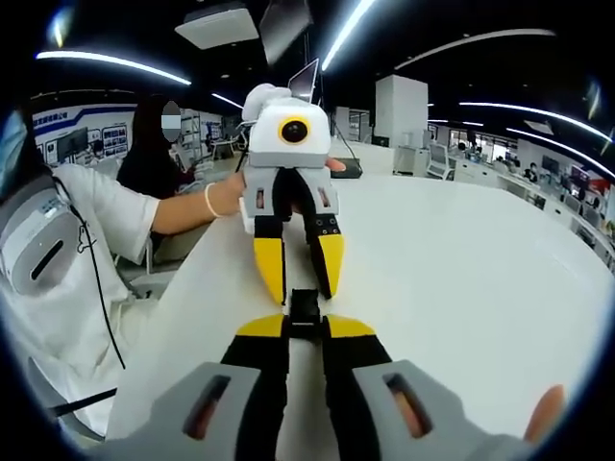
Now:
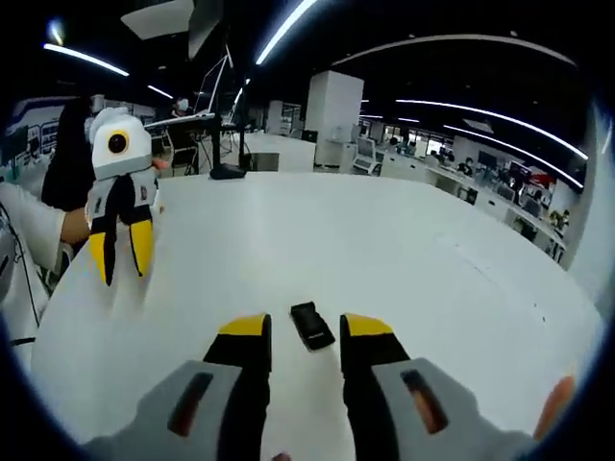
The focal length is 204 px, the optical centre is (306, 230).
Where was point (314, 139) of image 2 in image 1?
[387, 145]
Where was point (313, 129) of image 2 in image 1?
[384, 135]
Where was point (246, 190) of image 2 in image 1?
[373, 188]
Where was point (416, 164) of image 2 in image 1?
[487, 171]
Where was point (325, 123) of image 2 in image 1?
[395, 128]
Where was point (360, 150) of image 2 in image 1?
[433, 156]
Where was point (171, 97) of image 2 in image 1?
[237, 105]
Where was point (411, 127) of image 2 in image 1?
[476, 131]
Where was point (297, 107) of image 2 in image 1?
[364, 112]
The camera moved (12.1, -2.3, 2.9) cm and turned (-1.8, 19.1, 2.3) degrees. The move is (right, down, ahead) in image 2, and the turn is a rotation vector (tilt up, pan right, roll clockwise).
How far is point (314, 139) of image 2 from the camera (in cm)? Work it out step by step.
Match in image 1: (387, 145)
Lens distortion: too large to triangulate
Estimated depth ≈ 449.9 cm
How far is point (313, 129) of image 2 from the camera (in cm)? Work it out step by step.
Match in image 1: (384, 135)
Lens distortion: too large to triangulate
Estimated depth ≈ 449.8 cm
